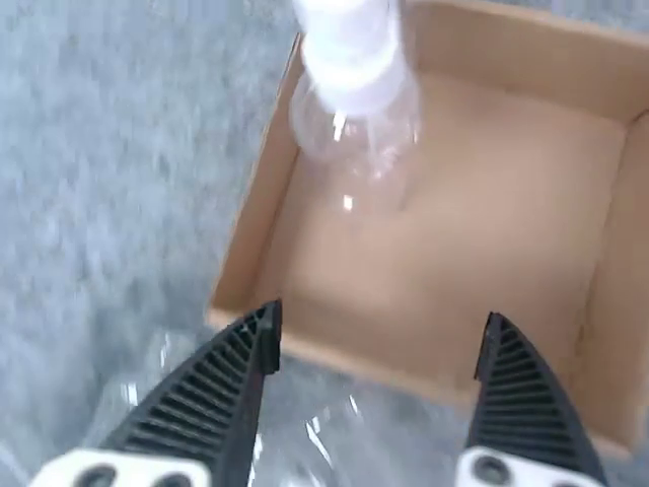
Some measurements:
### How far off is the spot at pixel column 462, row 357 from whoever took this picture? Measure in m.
That's 0.215 m.

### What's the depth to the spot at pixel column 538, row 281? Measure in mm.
About 218 mm from the camera.

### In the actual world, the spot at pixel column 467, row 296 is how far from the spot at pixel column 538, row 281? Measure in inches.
I'd say 1.3 in.

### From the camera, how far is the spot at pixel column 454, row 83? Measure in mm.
About 242 mm from the camera.

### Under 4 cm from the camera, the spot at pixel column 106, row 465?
No.

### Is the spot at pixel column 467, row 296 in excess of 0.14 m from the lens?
Yes.

